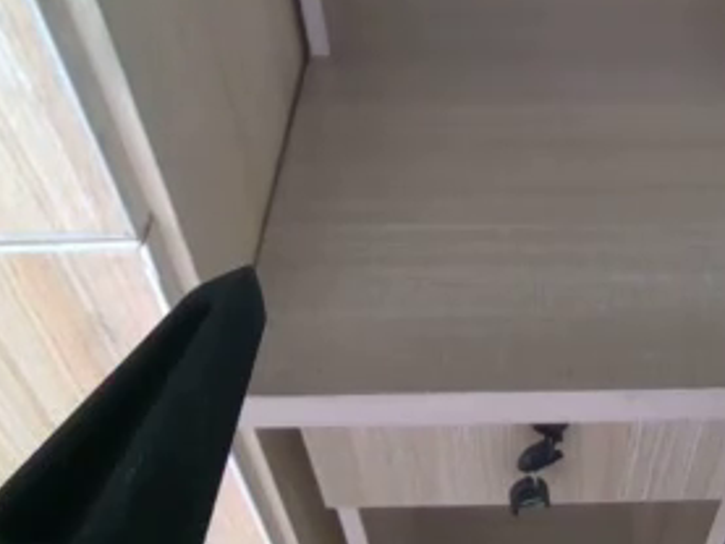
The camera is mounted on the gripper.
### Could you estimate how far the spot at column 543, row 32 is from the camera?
68.1 cm

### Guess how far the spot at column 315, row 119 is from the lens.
63.3 cm

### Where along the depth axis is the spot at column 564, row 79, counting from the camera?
63.8 cm

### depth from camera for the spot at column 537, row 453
48.6 cm

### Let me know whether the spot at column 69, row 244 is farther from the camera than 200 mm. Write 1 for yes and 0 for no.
1

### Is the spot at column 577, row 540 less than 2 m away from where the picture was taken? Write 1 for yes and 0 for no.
1

